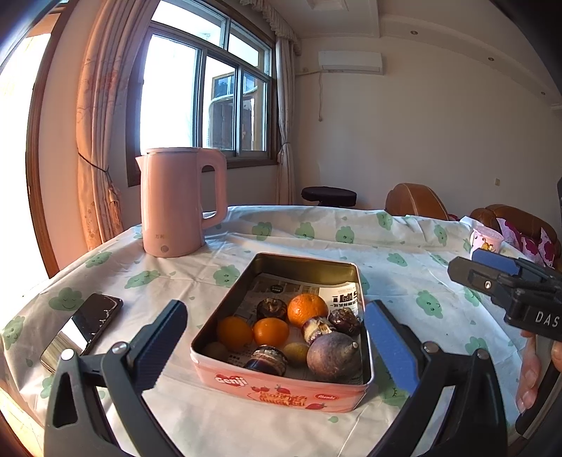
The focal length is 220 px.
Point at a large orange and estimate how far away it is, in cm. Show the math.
Pixel: (305, 307)
Opposite edges: (287, 316), (324, 301)
Size in the image = sqrt((324 - 287)^2 + (316 - 301)^2) = 40 px
Physical size: about 4.4 cm
Distance from the camera = focal length * physical size / size in the image = 220 * 4.4 / 40 = 24.2 cm
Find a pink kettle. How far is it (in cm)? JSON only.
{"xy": [174, 224], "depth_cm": 38.1}
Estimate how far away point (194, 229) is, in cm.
41.6
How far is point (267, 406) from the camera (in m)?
0.142
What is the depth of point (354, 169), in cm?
234.5
